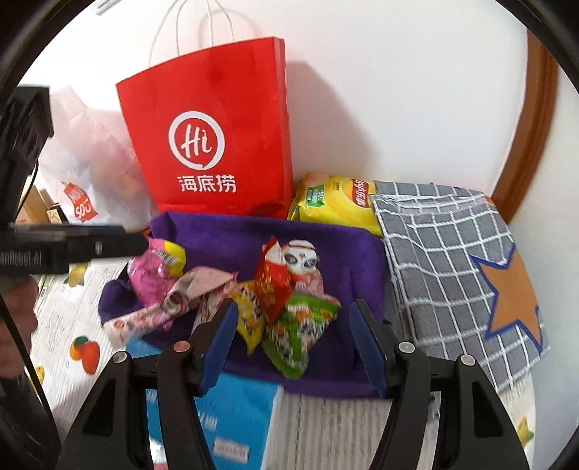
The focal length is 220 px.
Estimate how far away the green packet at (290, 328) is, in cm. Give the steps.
Physical size ≈ 4.1 cm
Edges: (275, 320), (315, 342)
Size in the image = sqrt((315 - 275)^2 + (342 - 320)^2) = 46 px
Distance = focal length * physical size / size in the image = 220 * 4.1 / 46 = 19.6 cm
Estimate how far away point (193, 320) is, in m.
0.23
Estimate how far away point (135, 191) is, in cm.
30.9
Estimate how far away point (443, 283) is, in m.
0.23
